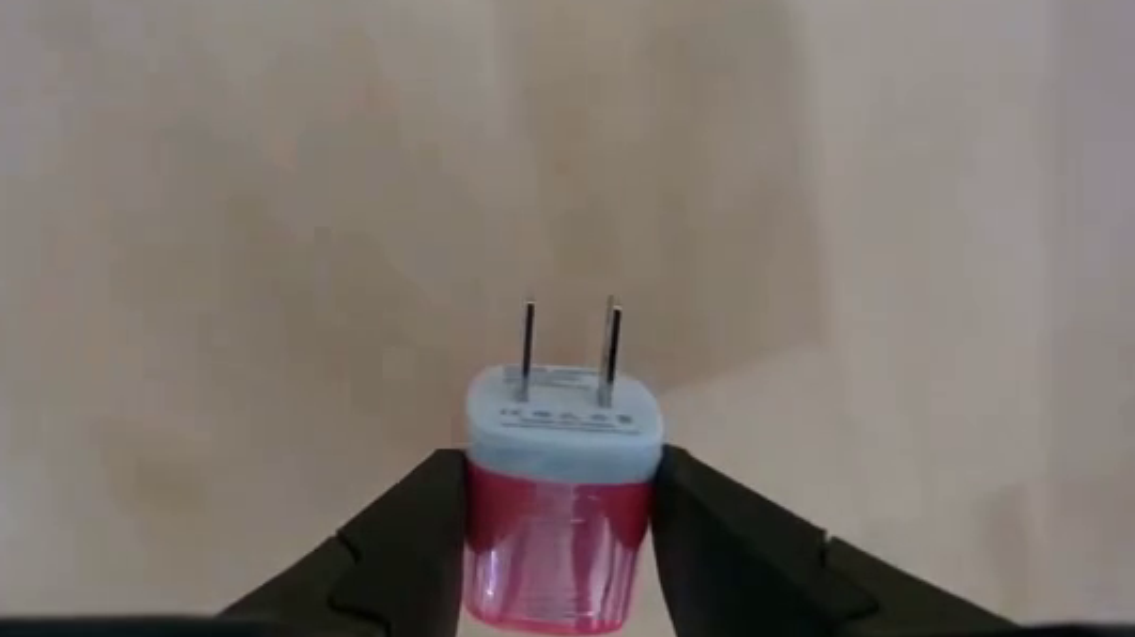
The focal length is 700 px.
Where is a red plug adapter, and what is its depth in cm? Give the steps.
Pixel: (563, 422)
Endpoints: (562, 634), (565, 366)
Size in pixels = √((565 − 562)² + (634 − 366)²) = 268 px
Real size ≈ 4.1 cm
Distance = focal length × real size ÷ size in pixels = 700 × 4.1 ÷ 268 = 10.7 cm
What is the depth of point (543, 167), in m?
0.118
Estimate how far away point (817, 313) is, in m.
0.135
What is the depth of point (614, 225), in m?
0.124
